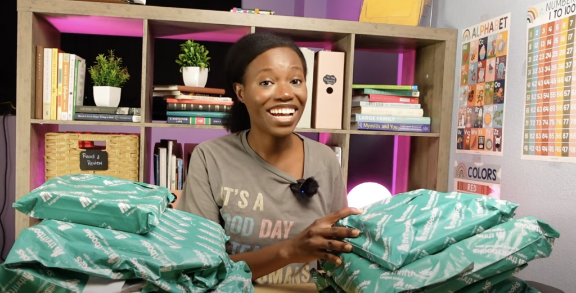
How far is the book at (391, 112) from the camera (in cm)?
217.6
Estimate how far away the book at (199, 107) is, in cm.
205.9
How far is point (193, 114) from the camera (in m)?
2.05
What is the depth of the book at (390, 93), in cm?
220.1
